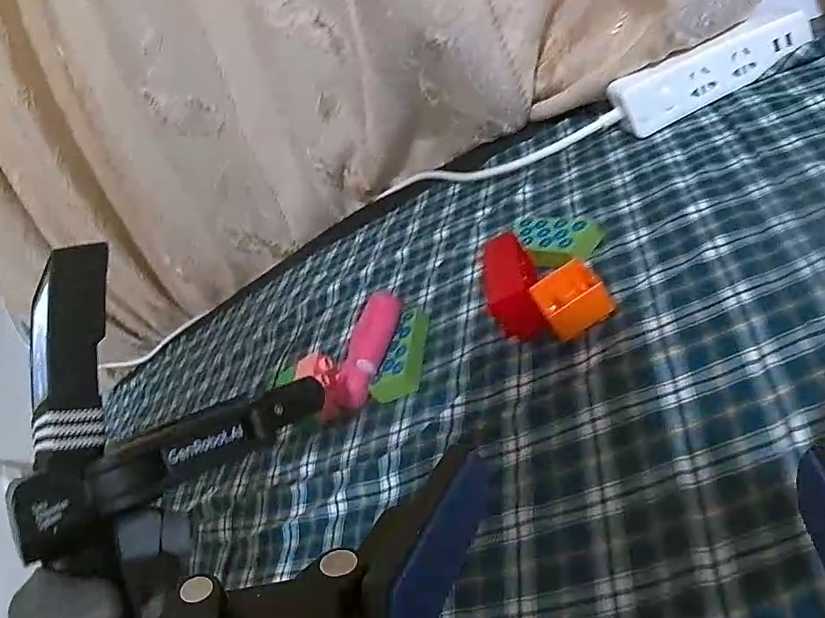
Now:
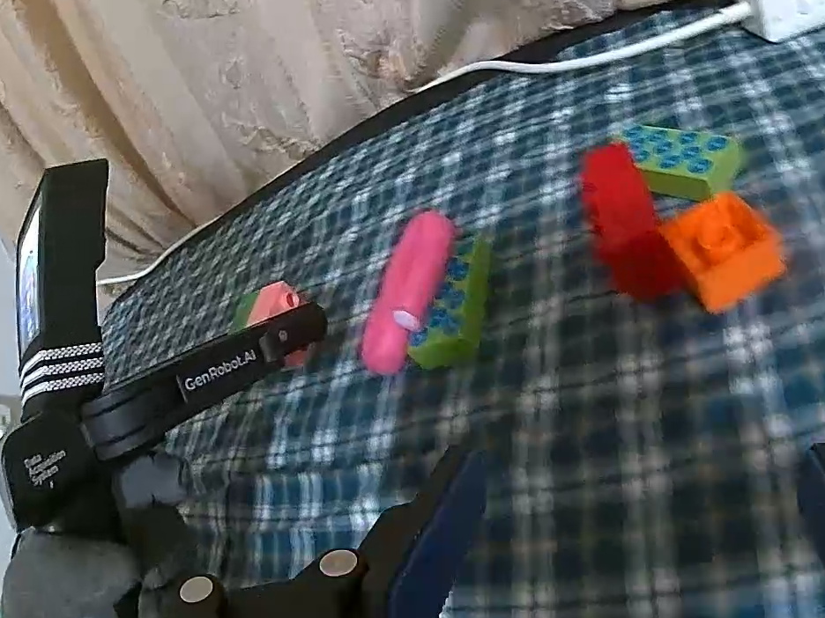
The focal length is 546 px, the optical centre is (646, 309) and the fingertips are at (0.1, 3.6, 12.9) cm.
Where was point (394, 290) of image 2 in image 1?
[357, 349]
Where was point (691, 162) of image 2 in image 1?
[560, 241]
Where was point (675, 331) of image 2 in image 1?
[544, 357]
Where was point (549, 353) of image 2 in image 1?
[462, 381]
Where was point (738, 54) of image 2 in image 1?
[615, 151]
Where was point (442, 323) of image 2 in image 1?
[391, 367]
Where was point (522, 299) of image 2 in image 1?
[447, 349]
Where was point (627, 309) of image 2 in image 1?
[514, 347]
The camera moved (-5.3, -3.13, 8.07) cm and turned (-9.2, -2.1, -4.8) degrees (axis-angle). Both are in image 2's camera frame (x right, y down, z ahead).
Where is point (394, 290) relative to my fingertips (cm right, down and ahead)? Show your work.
Same point in image 1: (357, 349)
Lens distortion: noticeable, but triangulation still works here
With the camera's turn undone = (357, 349) rotated by (9.2, 2.1, 4.8) degrees = (382, 238)
Disparity in y = 238 - 290 = -52 px
Pixels from centre = 238 - 309 = -71 px
Depth = (focal length * move down - pixels from centre * move ahead) / disparity = (546 * (-3.13) - (-71) * 8.07) / (-52) = (-1708.98 - (-572.97)) / (-52) = -1136.01 / (-52) = 21.8 cm
Right of the camera ≈ -10.9 cm
Down from the camera ≈ -0.8 cm
From the fingertips = (right, down, depth) - fingertips = (-10.9, -0.8, 21.8) - (0.1, 3.6, 12.9) = (-11.0, -4.4, 8.9) cm
Is that point where the fingertips would close? no
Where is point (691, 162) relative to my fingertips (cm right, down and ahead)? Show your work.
Same point in image 1: (560, 241)
Lens distortion: small
With the camera's turn undone = (560, 241) rotated by (9.2, 2.1, 4.8) degrees = (588, 144)
Disparity in x = 588 - 691 = -103 px
Pixels from centre = 588 - 646 = -58 px
Depth = (focal length * move right - pixels from centre * move ahead) / disparity = (546 * (-5.3) - (-58) * 8.07) / (-103) = (-2893.8 - (-468.06)) / (-103) = -2425.74 / (-103) = 23.6 cm
Right of the camera ≈ 2.0 cm
Down from the camera ≈ -6.5 cm
From the fingertips = (right, down, depth) - fingertips = (2.0, -6.5, 23.6) - (0.1, 3.6, 12.9) = (1.9, -10.1, 10.7) cm
Is that point where the fingertips would close? no
